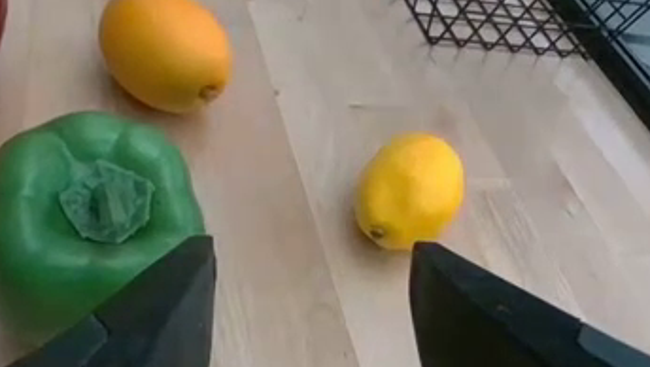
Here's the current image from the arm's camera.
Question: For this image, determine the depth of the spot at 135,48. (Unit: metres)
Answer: about 0.289 metres

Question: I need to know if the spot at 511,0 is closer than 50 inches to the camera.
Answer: yep

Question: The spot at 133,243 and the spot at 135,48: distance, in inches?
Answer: about 5.3 inches

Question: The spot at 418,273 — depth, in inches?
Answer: about 4.1 inches

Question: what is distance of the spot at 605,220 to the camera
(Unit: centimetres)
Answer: about 40.0 centimetres

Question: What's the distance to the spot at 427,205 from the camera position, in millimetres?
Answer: about 296 millimetres

